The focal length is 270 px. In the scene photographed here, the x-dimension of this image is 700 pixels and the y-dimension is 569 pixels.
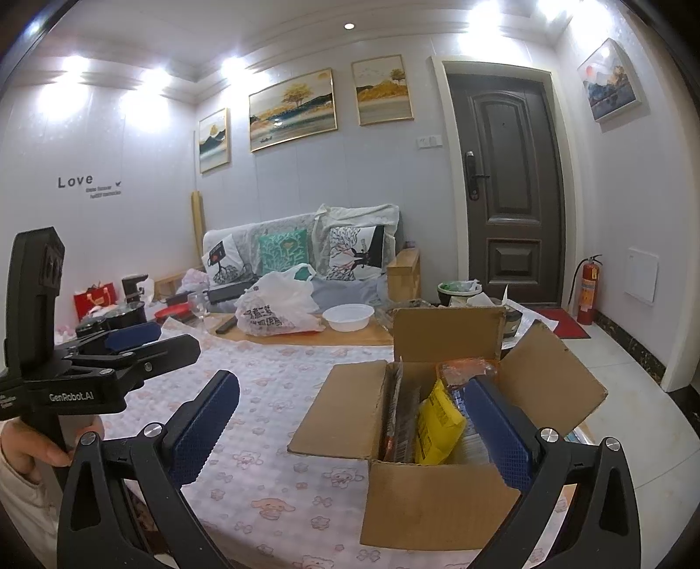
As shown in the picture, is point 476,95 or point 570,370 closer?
point 570,370

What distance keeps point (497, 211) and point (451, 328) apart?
1.976m

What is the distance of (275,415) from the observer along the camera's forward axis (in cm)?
40.1

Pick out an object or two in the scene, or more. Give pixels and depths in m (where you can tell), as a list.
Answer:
- orange wrapper (464, 370): 0.266 m
- yellow packet (438, 425): 0.211 m
- dark striped packet (400, 420)

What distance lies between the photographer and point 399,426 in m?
0.263

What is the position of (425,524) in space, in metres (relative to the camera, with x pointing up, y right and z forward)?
(-0.161, 0.054, 0.135)

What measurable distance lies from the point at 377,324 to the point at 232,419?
464 millimetres

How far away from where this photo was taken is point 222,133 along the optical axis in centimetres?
199.2

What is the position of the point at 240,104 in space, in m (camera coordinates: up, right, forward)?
(1.786, -1.002, 1.867)

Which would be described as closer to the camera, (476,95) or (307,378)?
(307,378)

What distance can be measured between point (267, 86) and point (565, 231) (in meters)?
2.821

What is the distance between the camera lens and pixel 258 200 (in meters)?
2.082

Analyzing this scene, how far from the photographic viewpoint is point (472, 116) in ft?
5.280

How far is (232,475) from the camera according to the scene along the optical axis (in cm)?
27.2

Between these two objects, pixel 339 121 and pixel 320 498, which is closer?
pixel 320 498

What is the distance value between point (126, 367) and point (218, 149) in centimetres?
266.9

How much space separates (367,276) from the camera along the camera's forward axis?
172.2 cm

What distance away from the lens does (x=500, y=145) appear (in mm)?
1627
